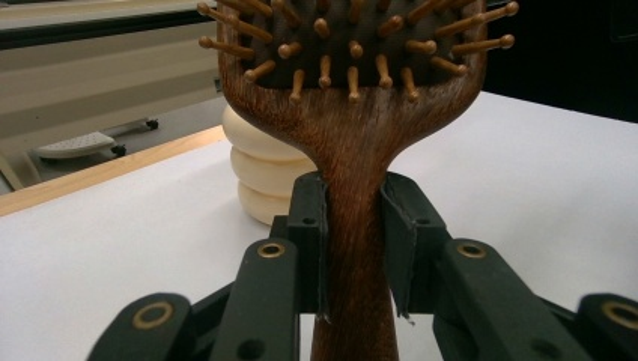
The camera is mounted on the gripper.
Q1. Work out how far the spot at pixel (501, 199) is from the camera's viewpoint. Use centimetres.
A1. 29.0 cm.

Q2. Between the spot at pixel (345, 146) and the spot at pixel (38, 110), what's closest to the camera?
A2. The spot at pixel (345, 146).

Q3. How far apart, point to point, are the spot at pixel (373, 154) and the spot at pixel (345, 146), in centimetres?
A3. 0.8 cm.

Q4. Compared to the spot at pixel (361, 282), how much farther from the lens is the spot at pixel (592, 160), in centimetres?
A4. 25.1 cm.

